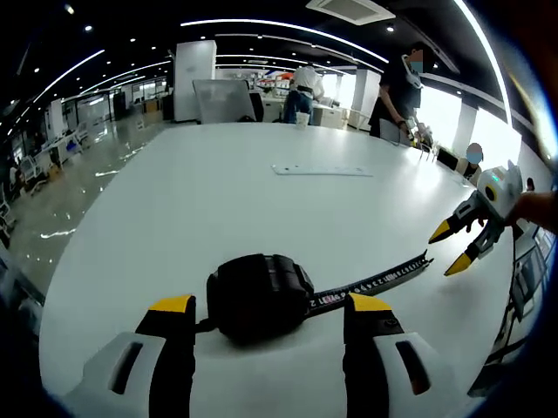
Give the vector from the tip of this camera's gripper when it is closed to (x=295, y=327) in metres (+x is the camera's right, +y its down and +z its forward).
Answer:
(0.017, 0.064, 0.042)

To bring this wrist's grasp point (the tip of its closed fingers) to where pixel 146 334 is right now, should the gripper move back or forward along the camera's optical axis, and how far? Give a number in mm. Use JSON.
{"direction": "back", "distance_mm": 61}

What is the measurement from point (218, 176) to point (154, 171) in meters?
0.19

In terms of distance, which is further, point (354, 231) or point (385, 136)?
point (385, 136)

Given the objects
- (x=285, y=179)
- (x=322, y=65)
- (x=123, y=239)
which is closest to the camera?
(x=123, y=239)

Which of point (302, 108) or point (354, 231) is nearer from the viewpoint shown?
point (354, 231)

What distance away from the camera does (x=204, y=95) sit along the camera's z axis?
81.1 centimetres

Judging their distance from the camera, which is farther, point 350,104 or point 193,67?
point 350,104

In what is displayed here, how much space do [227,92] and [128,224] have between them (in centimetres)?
98.5

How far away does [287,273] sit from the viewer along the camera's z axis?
0.12 meters

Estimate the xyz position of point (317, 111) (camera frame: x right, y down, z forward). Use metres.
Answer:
(0.720, -1.656, 2.749)

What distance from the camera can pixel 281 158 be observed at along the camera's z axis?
19.74 inches

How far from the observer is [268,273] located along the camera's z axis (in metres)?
0.12

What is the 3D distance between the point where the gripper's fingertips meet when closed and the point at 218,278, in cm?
4.7

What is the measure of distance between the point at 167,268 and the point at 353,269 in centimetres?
24.4

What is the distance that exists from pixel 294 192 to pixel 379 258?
20.1cm

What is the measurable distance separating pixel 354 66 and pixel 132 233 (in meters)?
6.43

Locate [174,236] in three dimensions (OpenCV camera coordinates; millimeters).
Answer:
(-148, 42, 238)

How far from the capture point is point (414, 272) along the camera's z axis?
21.4 cm

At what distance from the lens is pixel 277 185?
1.228 feet

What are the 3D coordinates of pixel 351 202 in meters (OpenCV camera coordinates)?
(0.157, -0.012, 0.353)

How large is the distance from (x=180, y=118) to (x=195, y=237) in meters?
4.18

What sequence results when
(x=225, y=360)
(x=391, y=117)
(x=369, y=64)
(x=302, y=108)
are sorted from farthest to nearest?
(x=369, y=64) > (x=302, y=108) > (x=391, y=117) > (x=225, y=360)

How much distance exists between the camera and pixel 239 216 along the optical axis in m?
0.29

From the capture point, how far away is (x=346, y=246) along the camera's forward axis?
256 mm

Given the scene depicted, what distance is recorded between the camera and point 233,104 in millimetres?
948

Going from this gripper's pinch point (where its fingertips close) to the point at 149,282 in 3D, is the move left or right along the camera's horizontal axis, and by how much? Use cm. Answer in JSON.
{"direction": "left", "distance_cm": 15.8}
